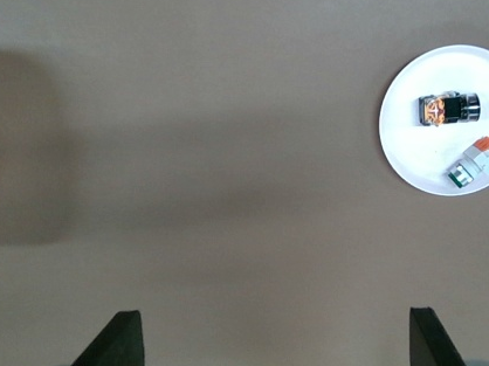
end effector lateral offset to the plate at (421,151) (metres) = 0.160 to the right
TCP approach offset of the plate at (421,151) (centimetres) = 40.7
